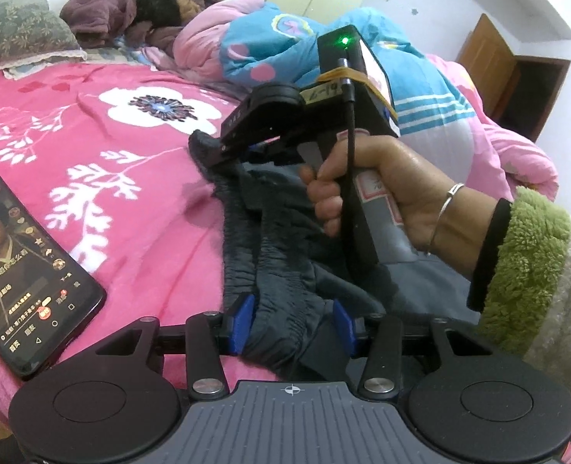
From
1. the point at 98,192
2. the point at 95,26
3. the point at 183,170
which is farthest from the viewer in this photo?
the point at 95,26

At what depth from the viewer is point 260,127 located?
210 mm

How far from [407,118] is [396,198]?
431 mm

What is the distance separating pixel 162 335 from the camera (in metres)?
0.088

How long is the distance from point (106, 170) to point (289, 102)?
172 millimetres

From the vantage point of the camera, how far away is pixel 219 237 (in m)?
0.220

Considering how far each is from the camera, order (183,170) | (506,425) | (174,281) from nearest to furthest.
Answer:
(506,425), (174,281), (183,170)

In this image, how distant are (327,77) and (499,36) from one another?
2860mm

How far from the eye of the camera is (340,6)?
1.601 meters

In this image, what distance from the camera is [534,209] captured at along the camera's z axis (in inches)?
4.73

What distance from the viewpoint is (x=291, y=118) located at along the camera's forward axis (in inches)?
7.86

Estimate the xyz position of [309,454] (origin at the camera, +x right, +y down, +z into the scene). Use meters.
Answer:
(0.004, 0.040, 0.041)

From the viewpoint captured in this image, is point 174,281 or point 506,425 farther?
point 174,281

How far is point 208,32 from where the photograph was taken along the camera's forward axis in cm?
64.4

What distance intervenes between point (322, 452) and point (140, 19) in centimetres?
100.3

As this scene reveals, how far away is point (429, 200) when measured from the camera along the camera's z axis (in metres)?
0.172

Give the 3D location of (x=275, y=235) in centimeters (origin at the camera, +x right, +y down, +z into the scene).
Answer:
(-0.7, 0.3, 20.5)

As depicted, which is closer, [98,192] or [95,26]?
[98,192]

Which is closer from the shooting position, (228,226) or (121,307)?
(121,307)

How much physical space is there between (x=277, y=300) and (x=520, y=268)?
0.137 m

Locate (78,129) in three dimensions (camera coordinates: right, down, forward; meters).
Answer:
(-0.243, -0.120, 0.259)

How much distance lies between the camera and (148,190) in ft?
0.746

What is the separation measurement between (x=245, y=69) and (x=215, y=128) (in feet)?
0.869
